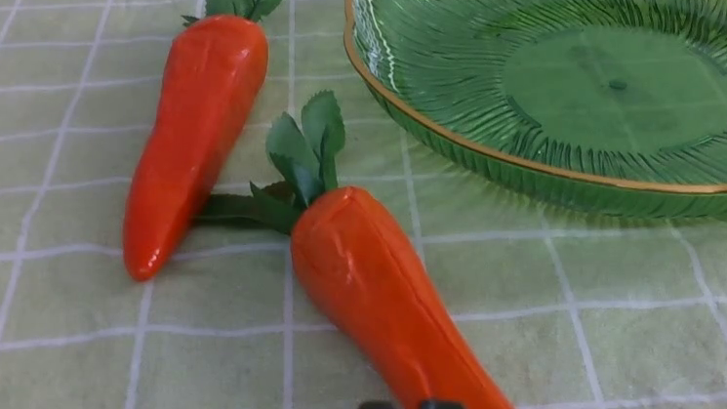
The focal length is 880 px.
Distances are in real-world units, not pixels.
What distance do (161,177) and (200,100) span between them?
4.2 centimetres

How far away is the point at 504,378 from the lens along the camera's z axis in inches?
10.65

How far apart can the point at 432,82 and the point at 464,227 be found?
0.093m

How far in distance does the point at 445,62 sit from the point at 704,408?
0.675 ft

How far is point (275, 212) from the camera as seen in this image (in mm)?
306

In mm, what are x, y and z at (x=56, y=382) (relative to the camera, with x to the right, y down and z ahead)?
(-95, 55, 274)

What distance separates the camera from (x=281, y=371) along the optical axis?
0.275 meters

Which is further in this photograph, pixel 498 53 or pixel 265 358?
pixel 498 53

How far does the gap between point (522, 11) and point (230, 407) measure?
0.265m

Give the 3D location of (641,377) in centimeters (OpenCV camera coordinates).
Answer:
(8.7, 5.4, 27.0)

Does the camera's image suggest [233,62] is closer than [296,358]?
No

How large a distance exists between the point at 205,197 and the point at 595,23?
0.719 ft

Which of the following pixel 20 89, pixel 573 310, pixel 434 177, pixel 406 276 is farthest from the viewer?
pixel 20 89

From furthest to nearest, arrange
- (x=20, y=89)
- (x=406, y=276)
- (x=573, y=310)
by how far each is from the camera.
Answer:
(x=20, y=89) > (x=573, y=310) > (x=406, y=276)

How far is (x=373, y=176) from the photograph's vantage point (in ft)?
1.158

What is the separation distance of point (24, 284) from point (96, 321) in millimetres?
33

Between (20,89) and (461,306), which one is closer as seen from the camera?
(461,306)

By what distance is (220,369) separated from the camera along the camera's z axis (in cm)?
27.6

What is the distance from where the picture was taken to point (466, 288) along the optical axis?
11.90 inches

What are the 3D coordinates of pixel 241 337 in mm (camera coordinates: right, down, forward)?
(-40, 43, 287)

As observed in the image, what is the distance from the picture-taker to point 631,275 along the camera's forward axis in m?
0.304

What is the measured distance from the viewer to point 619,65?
409mm

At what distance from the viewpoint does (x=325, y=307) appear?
0.905ft
